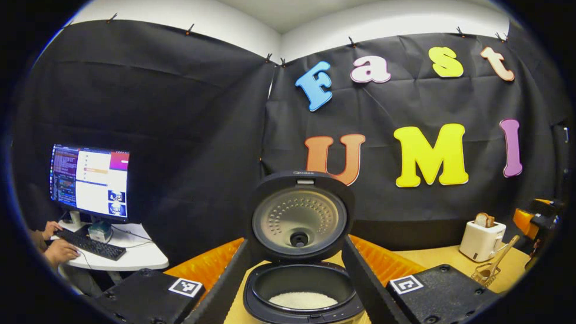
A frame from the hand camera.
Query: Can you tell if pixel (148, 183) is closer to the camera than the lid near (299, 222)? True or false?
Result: False.
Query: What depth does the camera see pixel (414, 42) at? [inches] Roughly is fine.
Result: Roughly 24 in.
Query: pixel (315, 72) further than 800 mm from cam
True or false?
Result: True.
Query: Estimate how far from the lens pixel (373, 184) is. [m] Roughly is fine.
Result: Roughly 0.74 m.
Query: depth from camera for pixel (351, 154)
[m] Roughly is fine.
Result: Roughly 0.82 m.
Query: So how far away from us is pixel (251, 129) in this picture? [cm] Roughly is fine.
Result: Roughly 107 cm.
